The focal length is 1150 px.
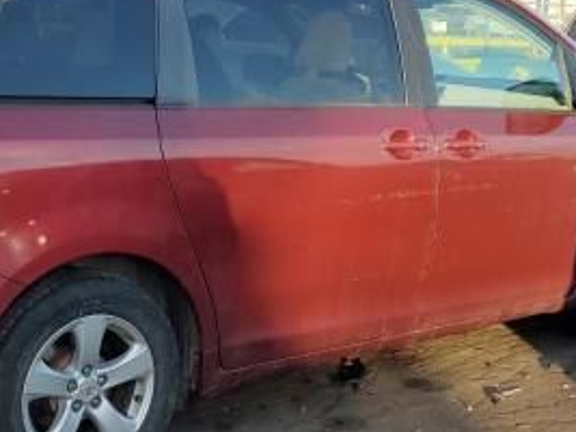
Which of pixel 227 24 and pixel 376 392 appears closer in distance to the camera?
pixel 227 24

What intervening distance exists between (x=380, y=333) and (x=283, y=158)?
942mm

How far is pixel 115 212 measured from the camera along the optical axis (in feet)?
11.8

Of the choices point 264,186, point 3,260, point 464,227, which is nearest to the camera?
point 3,260

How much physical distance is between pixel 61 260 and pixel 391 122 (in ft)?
5.04

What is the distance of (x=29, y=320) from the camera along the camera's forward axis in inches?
137

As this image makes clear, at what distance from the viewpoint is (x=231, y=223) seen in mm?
3949

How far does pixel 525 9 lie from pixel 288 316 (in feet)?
6.34

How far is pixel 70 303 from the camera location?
355 centimetres

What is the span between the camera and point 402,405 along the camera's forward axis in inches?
191

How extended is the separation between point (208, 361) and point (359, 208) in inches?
32.2

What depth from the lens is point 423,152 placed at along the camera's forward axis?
4.54 meters

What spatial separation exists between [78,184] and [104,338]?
0.56m

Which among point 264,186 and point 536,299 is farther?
point 536,299

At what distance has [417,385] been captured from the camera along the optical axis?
5.08 meters

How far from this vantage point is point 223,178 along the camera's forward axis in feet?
12.7

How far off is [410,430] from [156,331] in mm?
1267

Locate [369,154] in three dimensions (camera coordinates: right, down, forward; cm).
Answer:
(30, -23, 433)

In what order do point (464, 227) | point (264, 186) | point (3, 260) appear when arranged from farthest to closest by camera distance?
point (464, 227) → point (264, 186) → point (3, 260)

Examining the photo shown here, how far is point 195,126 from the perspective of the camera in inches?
151

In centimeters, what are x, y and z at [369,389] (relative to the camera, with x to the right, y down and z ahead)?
(34, 74, 499)

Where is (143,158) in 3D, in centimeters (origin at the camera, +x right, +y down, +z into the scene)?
(-46, -18, 367)

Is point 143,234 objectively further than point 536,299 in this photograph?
No
